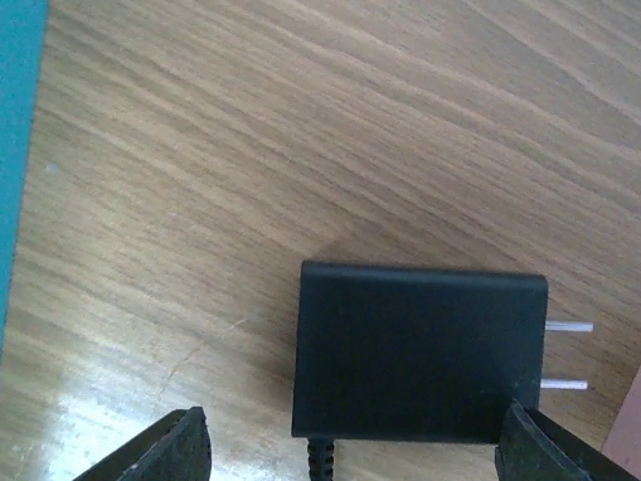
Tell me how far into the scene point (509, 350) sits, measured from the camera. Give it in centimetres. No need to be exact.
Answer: Depth: 10 centimetres.
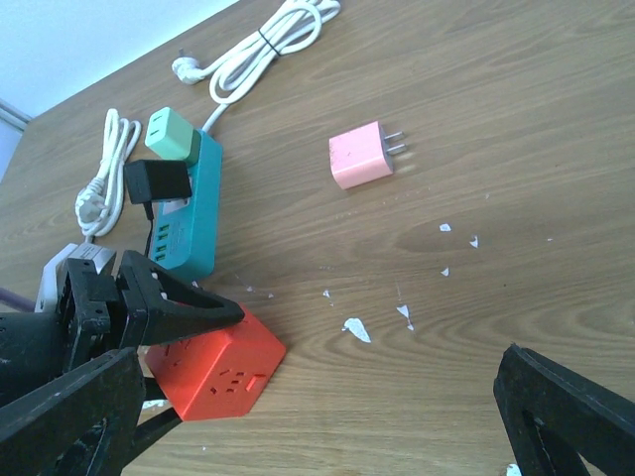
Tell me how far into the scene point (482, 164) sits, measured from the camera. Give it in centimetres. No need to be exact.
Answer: Depth: 27 centimetres.
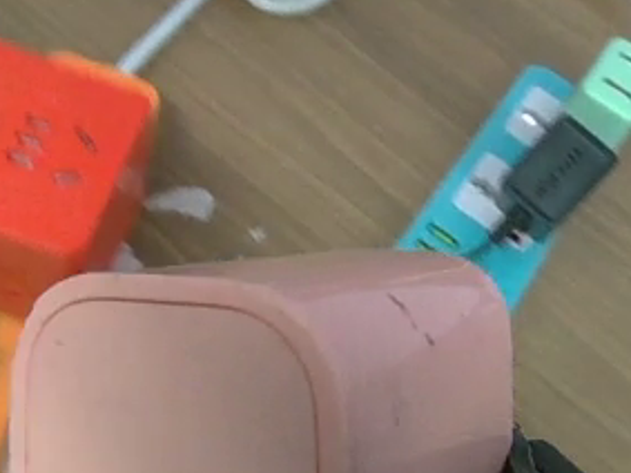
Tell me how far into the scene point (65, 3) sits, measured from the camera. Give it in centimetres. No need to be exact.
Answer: Depth: 39 centimetres.
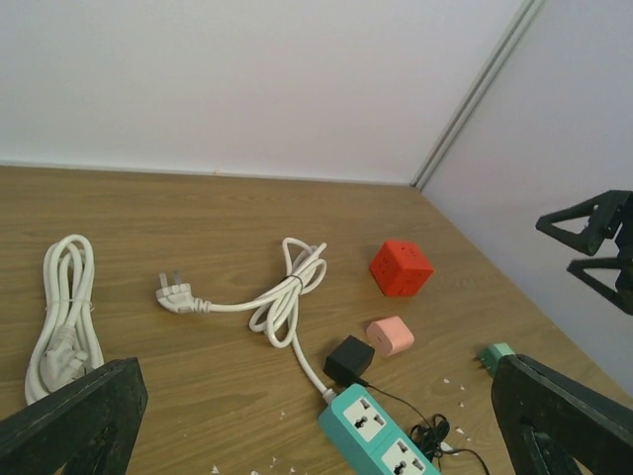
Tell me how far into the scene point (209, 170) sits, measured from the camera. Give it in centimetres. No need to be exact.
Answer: Depth: 65 centimetres.
